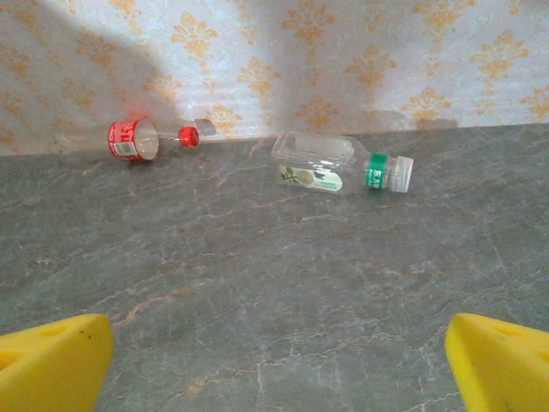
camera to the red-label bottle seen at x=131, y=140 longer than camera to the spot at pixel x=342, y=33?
yes

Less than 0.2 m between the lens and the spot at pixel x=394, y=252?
no

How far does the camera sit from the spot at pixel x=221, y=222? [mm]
423

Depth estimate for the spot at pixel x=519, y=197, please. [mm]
370

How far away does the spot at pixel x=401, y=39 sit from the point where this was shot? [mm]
381

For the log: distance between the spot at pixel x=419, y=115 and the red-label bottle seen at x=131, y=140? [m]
0.405

